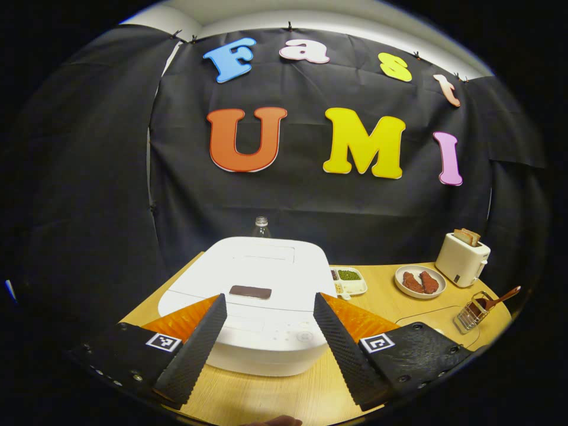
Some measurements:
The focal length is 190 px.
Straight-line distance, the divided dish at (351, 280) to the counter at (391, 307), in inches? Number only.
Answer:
6.6
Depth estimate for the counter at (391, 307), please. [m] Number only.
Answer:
0.373
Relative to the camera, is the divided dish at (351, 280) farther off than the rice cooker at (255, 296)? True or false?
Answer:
true
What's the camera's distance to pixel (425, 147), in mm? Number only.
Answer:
625
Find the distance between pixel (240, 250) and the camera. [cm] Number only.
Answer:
32.5
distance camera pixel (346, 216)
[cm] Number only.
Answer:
71.5
